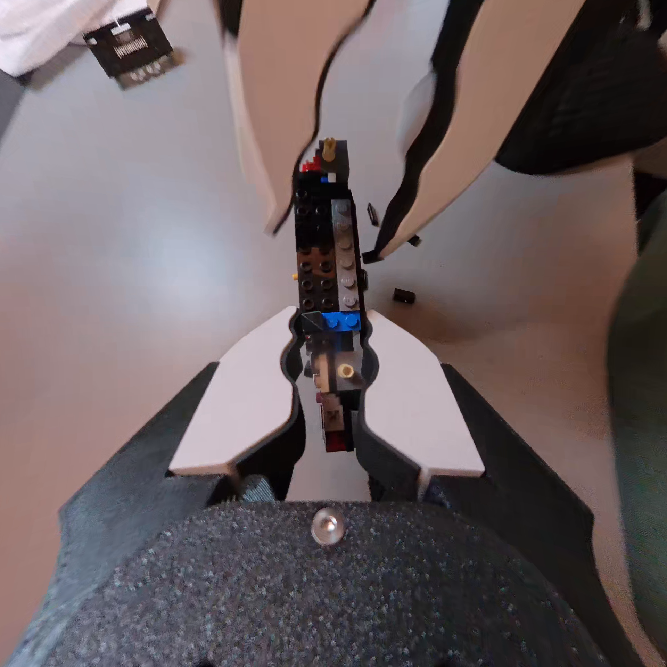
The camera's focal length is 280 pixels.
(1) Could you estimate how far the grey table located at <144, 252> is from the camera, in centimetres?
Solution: The grey table located at <144, 252> sits about 23.2 centimetres away.
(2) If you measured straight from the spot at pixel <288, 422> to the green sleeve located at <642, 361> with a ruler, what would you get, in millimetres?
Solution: Around 247 millimetres, point to point.
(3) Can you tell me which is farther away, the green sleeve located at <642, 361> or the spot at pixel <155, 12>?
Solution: The spot at pixel <155, 12> sits farther back.
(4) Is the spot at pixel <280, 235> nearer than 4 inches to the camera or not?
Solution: Nope.
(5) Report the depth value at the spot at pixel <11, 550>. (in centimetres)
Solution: Looks like 18.6 centimetres.
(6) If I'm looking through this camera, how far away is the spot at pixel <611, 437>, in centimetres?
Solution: Around 19.6 centimetres.
